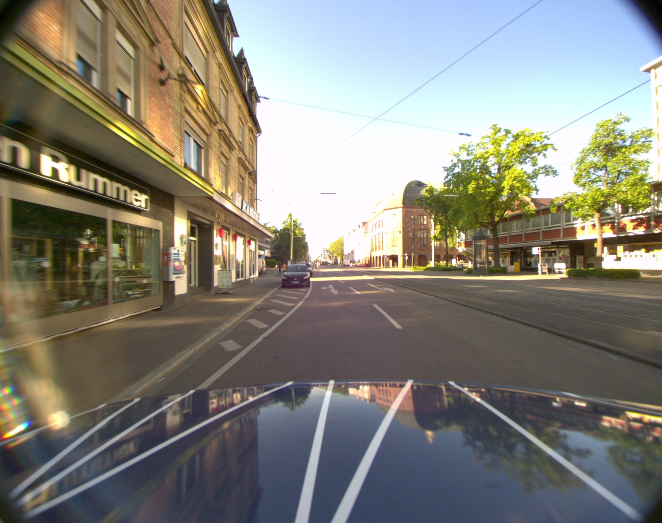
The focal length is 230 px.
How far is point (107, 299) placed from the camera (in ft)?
17.0

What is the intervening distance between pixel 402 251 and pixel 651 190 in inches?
1675

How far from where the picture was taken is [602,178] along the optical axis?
20.8 m

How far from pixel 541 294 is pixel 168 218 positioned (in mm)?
15001

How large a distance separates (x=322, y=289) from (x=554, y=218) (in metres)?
30.5

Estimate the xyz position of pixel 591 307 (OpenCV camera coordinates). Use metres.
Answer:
(8.39, 1.39, 7.51)

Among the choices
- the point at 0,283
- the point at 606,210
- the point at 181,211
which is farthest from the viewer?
the point at 606,210

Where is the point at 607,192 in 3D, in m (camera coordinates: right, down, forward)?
(21.05, -5.44, 17.77)

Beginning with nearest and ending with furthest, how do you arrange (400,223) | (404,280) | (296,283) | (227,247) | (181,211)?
(181,211) → (227,247) → (296,283) → (404,280) → (400,223)

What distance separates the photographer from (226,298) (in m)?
10.4

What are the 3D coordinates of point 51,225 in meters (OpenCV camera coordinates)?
(-7.21, -0.99, 5.96)

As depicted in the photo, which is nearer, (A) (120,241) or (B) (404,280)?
(A) (120,241)

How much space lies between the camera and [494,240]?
2995 cm

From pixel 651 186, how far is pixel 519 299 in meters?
23.5

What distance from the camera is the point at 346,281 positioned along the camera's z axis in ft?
63.5

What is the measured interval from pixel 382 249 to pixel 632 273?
167 feet

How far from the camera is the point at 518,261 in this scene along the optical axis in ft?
113

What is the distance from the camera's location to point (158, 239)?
6865 mm

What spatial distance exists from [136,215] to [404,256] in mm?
60402

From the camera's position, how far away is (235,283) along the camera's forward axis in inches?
544

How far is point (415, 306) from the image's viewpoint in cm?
835

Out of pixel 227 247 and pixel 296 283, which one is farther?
pixel 296 283

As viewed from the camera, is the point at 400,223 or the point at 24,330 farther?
the point at 400,223
